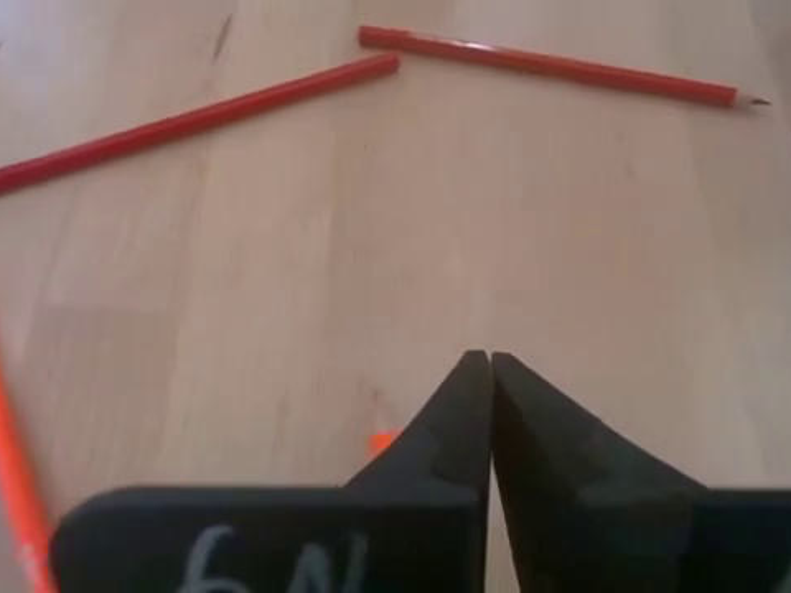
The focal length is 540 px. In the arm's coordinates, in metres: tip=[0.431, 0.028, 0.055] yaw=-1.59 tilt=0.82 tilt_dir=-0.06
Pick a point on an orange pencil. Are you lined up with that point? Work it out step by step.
Orange pencil: at (32, 532)
Going straight down, the gripper lands at: (467, 445)
Gap right in the image ≈ -0.123 m
Gap up in the image ≈ -0.026 m
Image right, in the arm's axes = (cos(yaw), sin(yaw)) = (cos(-1.59), sin(-1.59)) = (-0.019, -1.000)
Image up, in the arm's axes = (-sin(yaw), cos(yaw)) = (1.000, -0.019)
Move = gap right × image right + gap up × image up = -0.123 × (-0.019, -1.000) + (-0.026) × (1.000, -0.019) = (-0.024, 0.123) m
Goal = tip + move = (0.431, 0.028) + (-0.024, 0.123) = (0.407, 0.151) m
Length of the move = √((-0.024)² + 0.123²) = 0.125 m
Lined up (within 0.02 m)? 0.125 ≥ 0.02, so no
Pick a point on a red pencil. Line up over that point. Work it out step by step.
Red pencil: at (599, 74)
Going straight down, the gripper lands at: (467, 445)
Gap right in the image ≈ 0.058 m
Gap up in the image ≈ 0.151 m
Image right, in the arm's axes = (cos(yaw), sin(yaw)) = (cos(-1.59), sin(-1.59)) = (-0.019, -1.000)
Image up, in the arm's axes = (-sin(yaw), cos(yaw)) = (1.000, -0.019)
Move = gap right × image right + gap up × image up = 0.058 × (-0.019, -1.000) + 0.151 × (1.000, -0.019) = (0.150, -0.061) m
Goal = tip + move = (0.431, 0.028) + (0.150, -0.061) = (0.581, -0.033) m
Length of the move = √(0.150² + (-0.061)²) = 0.162 m
Lined up before moving (within 0.02 m)? 0.162 ≥ 0.02, so no
